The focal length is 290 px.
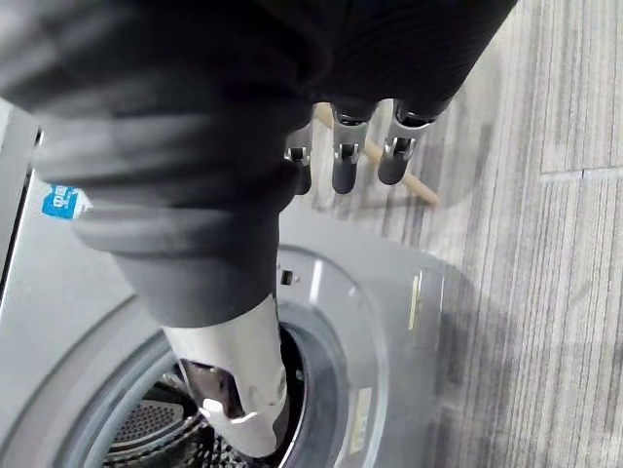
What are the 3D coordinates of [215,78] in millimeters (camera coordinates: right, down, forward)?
(-13, -24, 43)

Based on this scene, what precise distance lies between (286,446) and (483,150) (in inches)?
26.38

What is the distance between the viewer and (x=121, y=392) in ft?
0.758

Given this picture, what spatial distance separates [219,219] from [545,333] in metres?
0.641

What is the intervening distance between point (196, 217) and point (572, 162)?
69.4 centimetres

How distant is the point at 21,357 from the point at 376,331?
0.419 metres

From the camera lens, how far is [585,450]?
43.4 cm

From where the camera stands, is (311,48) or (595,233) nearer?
(311,48)

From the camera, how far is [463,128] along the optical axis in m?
0.668

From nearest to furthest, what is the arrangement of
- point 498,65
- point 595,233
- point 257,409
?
point 257,409, point 595,233, point 498,65

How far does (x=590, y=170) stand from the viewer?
1.633ft

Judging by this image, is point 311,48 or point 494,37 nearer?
point 311,48

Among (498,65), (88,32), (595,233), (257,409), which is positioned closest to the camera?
(88,32)

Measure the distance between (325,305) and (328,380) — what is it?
10.9 cm

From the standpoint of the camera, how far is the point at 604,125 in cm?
49.2

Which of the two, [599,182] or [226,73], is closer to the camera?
[226,73]

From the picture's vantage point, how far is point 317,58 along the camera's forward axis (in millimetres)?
54

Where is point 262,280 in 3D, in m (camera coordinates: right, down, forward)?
(-0.009, 0.008, 0.062)

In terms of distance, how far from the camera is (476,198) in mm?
622

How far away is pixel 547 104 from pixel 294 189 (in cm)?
72.8

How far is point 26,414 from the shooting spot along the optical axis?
190 millimetres

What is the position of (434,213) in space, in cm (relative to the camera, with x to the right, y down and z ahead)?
(30.2, -7.2, 68.1)

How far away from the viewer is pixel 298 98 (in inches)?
2.15
